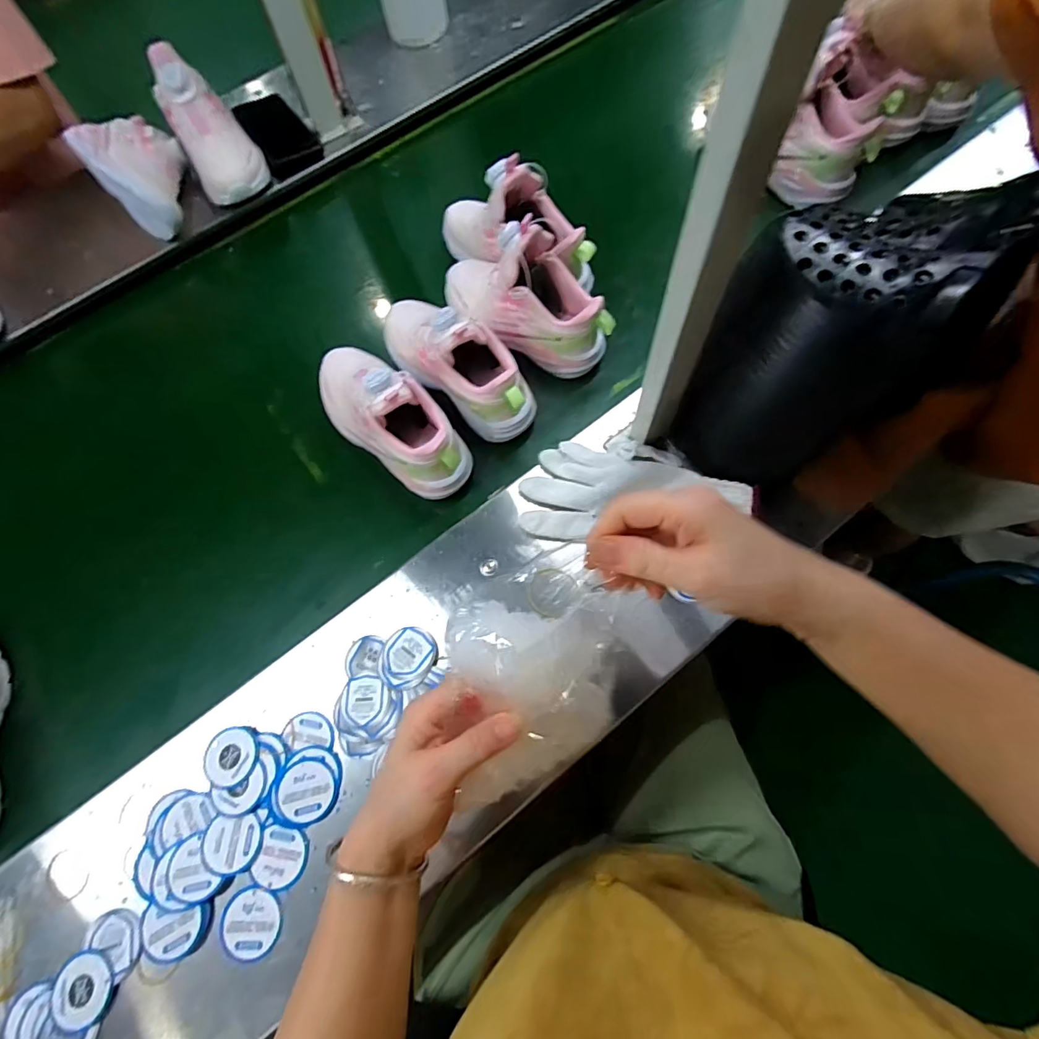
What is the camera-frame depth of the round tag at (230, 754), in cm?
43.1
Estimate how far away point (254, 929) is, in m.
0.386
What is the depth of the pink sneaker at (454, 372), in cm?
53.7
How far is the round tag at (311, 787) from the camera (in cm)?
41.8
